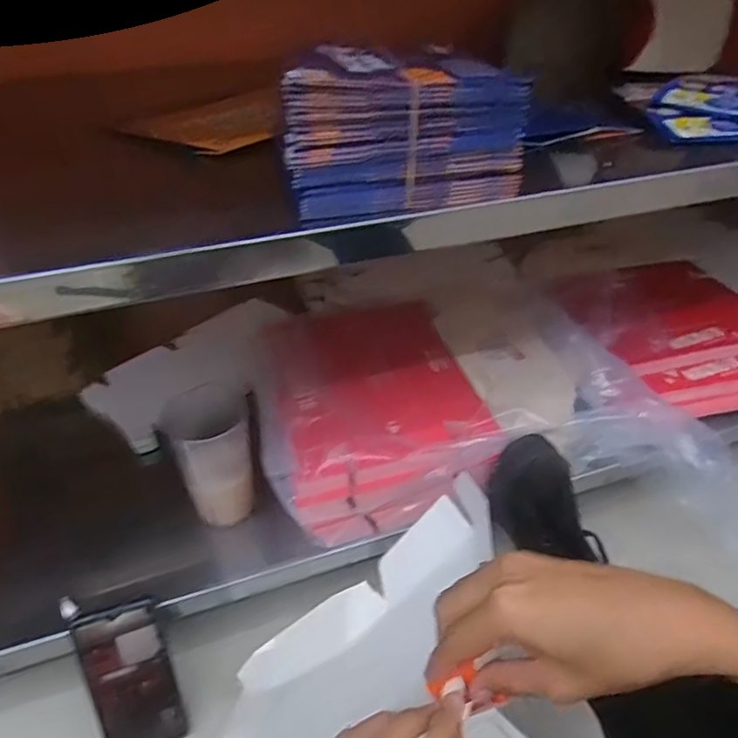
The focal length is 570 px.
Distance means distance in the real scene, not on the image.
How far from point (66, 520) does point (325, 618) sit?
15.36 inches

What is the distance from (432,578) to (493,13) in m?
0.992

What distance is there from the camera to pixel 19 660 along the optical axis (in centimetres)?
63.8

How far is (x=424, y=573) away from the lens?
16.34 inches

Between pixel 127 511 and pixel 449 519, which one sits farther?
pixel 127 511

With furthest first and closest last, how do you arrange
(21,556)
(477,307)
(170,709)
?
1. (477,307)
2. (21,556)
3. (170,709)

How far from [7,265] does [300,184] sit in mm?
307

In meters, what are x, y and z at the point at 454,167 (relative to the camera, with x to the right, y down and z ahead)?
(0.061, -0.143, 0.403)

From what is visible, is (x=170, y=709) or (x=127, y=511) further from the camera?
(x=127, y=511)

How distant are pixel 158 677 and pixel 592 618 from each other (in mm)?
474

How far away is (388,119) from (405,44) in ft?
2.997

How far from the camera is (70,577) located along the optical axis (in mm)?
678

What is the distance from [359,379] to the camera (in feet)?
2.278

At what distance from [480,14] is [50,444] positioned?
1.001m

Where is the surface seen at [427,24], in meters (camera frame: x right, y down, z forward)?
(0.114, -0.664, 1.092)

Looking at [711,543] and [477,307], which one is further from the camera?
[477,307]

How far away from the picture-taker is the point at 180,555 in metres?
0.729

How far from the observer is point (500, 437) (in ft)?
2.027

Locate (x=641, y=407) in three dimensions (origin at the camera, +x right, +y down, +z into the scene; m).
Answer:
(0.350, 0.050, 0.726)

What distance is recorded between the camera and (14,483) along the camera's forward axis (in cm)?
70.1

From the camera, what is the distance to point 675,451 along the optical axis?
0.726 metres

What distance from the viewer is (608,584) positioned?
0.243m

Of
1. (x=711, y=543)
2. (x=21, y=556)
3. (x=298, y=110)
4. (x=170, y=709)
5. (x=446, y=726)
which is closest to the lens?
(x=446, y=726)
